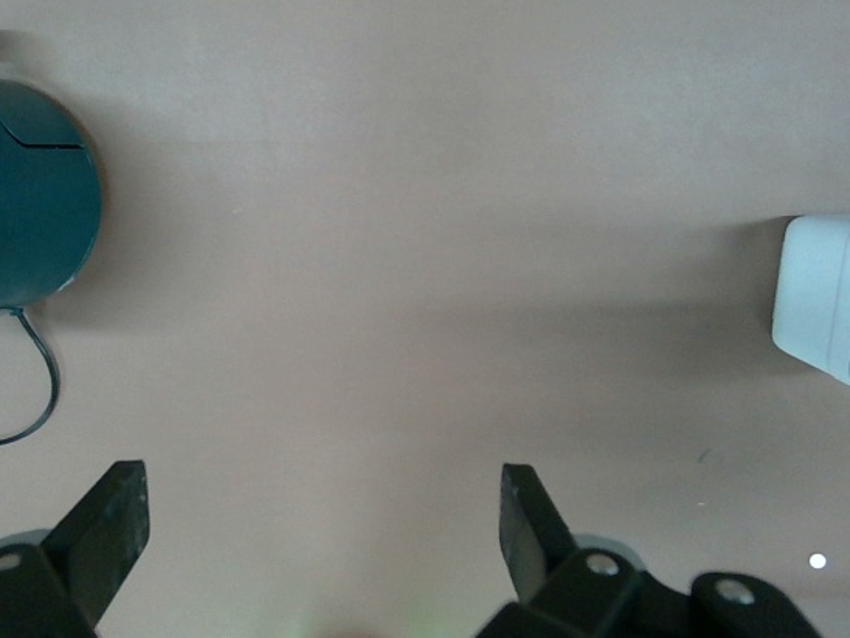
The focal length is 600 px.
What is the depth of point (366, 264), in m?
0.627
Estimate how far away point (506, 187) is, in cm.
60.7
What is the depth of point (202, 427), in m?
0.667
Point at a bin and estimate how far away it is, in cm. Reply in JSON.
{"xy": [816, 294], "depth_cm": 54.5}
